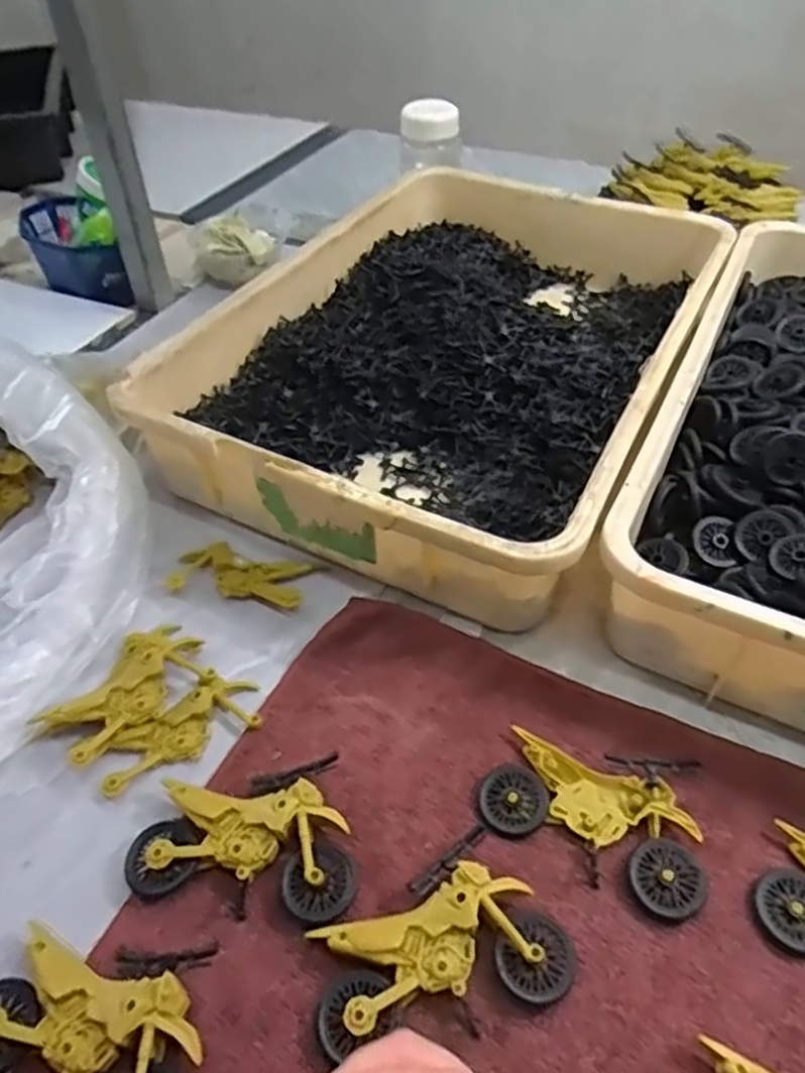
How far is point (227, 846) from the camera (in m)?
0.361
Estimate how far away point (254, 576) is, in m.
0.501
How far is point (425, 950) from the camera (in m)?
0.323
